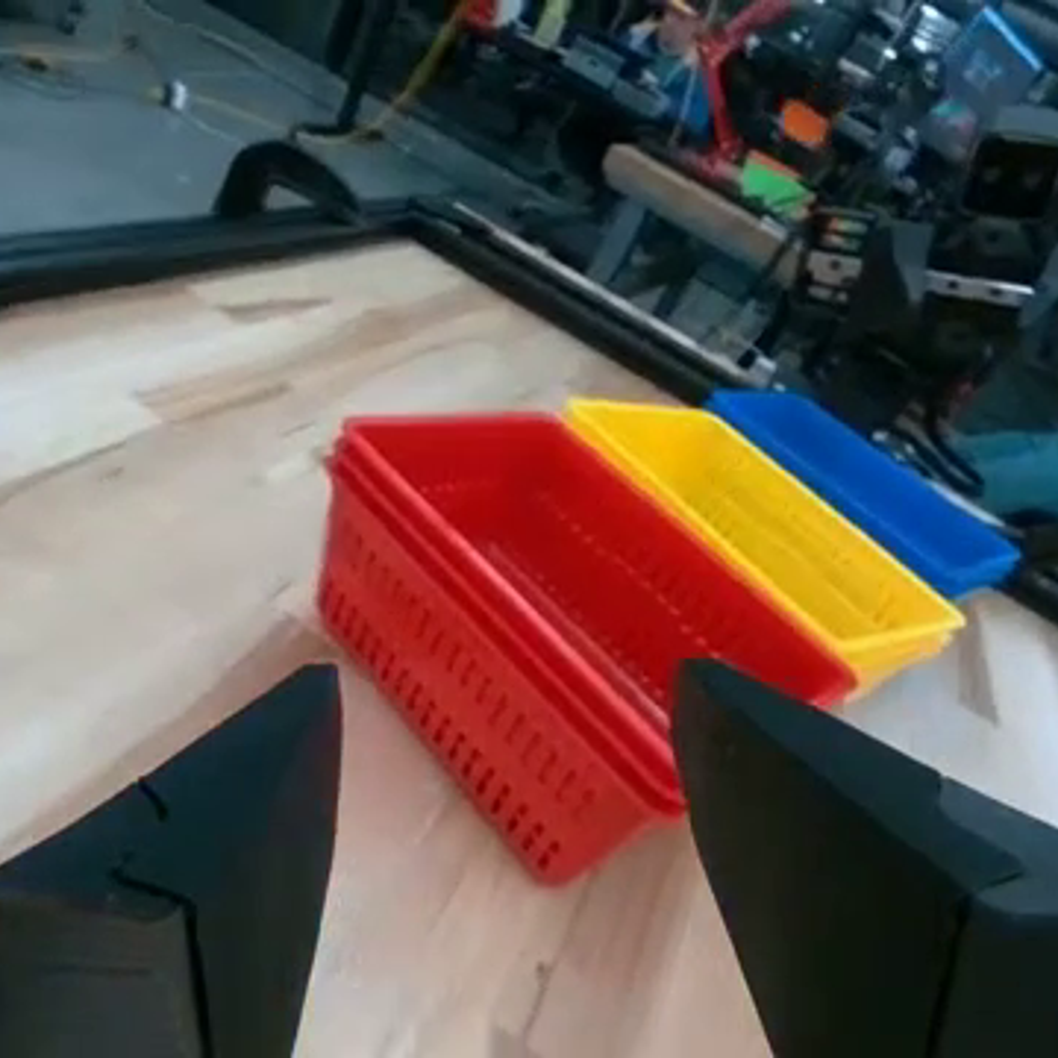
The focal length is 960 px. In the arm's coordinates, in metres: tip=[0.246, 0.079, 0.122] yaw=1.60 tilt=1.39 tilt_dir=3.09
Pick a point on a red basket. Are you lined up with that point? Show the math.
Red basket: at (462, 601)
Where the gripper would land if lowered straight down: below the picture
Offset right in the picture ≈ 0.036 m
Offset up in the picture ≈ 0.136 m
Picture right, in the arm's axes = (cos(yaw), sin(yaw)) = (cos(1.60), sin(1.60)) = (-0.029, 1.000)
Picture up, in the arm's axes = (-sin(yaw), cos(yaw)) = (-1.000, -0.029)
Move = offset right × picture right + offset up × picture up = 0.036 × (-0.029, 1.000) + 0.136 × (-1.000, -0.029) = (-0.137, 0.032) m
Target = tip + move = (0.246, 0.079) + (-0.137, 0.032) = (0.109, 0.111) m
Length of the move = √((-0.137)² + 0.032²) = 0.141 m
Lined up (within 0.02 m)? 0.141 ≥ 0.02, so no
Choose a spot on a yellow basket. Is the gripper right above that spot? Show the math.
Yellow basket: at (756, 515)
Where the gripper would land if lowered straight down: below the picture
Offset right in the picture ≈ 0.186 m
Offset up in the picture ≈ 0.286 m
Picture right, in the arm's axes = (cos(yaw), sin(yaw)) = (cos(1.60), sin(1.60)) = (-0.029, 1.000)
Picture up, in the arm's axes = (-sin(yaw), cos(yaw)) = (-1.000, -0.029)
Move = offset right × picture right + offset up × picture up = 0.186 × (-0.029, 1.000) + 0.286 × (-1.000, -0.029) = (-0.291, 0.178) m
Target = tip + move = (0.246, 0.079) + (-0.291, 0.178) = (-0.045, 0.257) m
Length of the move = √((-0.291)² + 0.178²) = 0.341 m
Lined up (within 0.02 m)? 0.341 ≥ 0.02, so no
